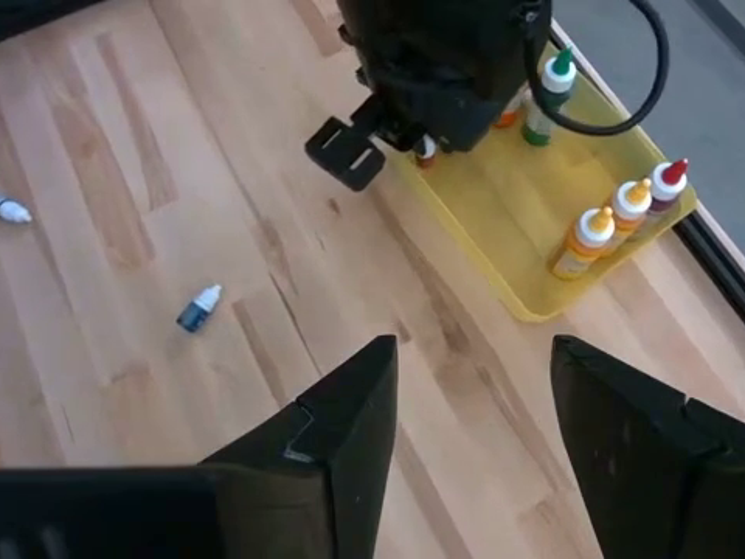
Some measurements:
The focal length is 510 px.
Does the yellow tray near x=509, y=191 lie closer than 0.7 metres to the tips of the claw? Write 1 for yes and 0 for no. 1
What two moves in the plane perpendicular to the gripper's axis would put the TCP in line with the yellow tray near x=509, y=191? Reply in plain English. To line the gripper up with the yellow tray near x=509, y=191 in its own frame, it should move 0.063 metres to the right and 0.044 metres down.
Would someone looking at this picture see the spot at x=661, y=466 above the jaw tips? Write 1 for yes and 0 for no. 0.
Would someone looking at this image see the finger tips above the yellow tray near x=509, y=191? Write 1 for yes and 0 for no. 0.
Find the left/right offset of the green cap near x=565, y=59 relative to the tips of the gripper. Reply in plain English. Taken left-right from the claw, the green cap near x=565, y=59 is located 0.096 metres to the right.
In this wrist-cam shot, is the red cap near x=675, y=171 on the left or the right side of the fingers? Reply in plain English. Relative to the gripper, the red cap near x=675, y=171 is on the right.
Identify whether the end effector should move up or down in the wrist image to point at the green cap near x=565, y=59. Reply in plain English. To point straight at the green cap near x=565, y=59, the robot's hand shifts in its camera picture up.
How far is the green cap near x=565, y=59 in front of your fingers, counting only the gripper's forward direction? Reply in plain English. The axial distance from the jaws to the green cap near x=565, y=59 is 0.355 metres.
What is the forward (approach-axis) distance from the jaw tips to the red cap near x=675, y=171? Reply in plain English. The fingertips would come level with the red cap near x=675, y=171 after a forward move of 0.301 metres.
